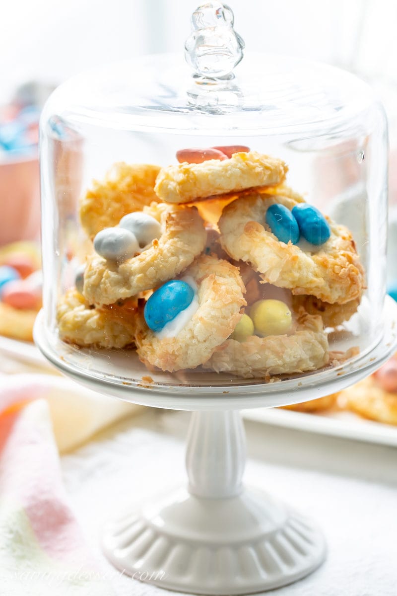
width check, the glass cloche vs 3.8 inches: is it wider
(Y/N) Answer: Y
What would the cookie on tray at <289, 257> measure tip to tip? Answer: 2.2 inches
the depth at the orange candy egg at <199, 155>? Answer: 15.8 inches
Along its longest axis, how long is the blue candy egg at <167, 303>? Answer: 0.8 inches
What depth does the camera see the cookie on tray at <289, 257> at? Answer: 15.4 inches
